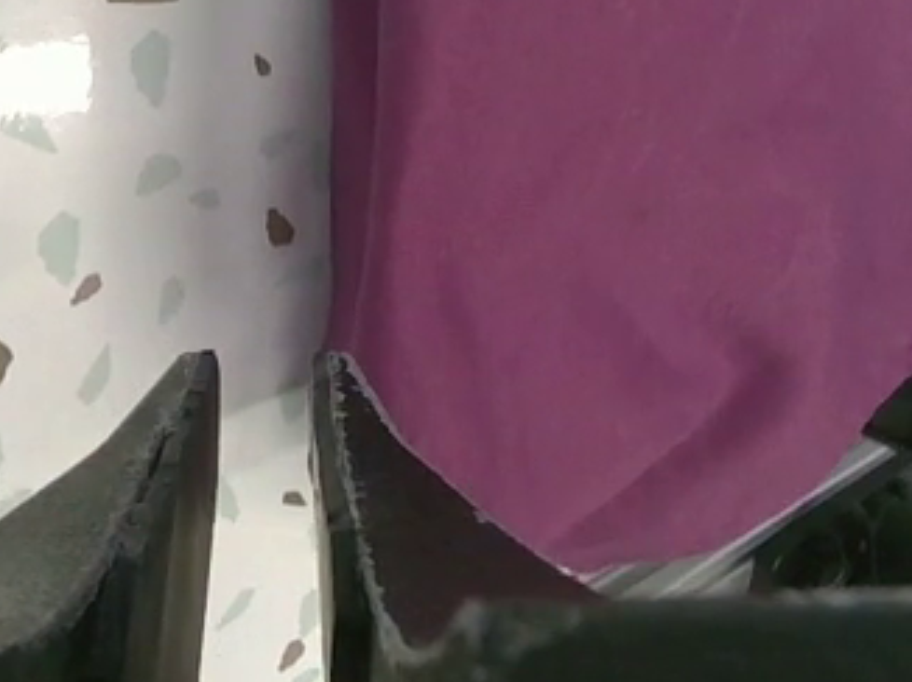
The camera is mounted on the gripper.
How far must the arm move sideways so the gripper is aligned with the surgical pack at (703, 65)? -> right by 0.095 m
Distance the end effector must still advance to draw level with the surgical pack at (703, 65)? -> around 0.106 m
